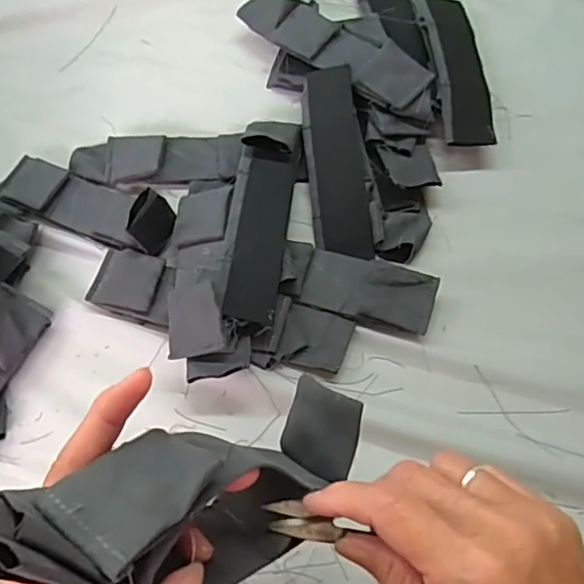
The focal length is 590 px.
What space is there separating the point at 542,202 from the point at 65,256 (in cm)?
39.3

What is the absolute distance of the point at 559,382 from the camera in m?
0.419

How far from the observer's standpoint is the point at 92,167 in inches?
20.23

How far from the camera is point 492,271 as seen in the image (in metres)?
0.459

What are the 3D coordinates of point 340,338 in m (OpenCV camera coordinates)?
(0.036, 0.034, 0.432)

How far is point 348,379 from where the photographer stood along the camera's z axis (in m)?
0.427

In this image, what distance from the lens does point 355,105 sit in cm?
49.7

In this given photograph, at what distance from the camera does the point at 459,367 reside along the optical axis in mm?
426

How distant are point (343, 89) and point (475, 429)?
29.5cm

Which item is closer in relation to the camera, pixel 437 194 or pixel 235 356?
pixel 235 356

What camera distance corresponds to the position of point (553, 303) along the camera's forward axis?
0.445m

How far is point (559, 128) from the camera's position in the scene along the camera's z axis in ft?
1.682

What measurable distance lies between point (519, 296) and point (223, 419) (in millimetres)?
242

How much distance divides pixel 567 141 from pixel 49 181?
1.459 feet

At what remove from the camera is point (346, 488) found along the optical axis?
0.774ft

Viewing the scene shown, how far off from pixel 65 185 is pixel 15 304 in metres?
0.119

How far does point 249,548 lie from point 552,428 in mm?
246

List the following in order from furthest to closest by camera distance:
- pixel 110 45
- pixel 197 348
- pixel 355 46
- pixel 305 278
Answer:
pixel 110 45 > pixel 355 46 > pixel 305 278 > pixel 197 348

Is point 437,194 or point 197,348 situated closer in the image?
point 197,348

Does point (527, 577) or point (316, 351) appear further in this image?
point (316, 351)

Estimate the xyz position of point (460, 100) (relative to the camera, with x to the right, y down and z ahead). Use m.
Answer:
(0.142, -0.161, 0.493)

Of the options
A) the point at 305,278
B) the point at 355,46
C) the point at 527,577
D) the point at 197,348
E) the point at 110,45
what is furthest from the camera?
the point at 110,45

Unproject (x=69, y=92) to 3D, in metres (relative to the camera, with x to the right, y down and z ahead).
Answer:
(-0.214, -0.192, 0.565)
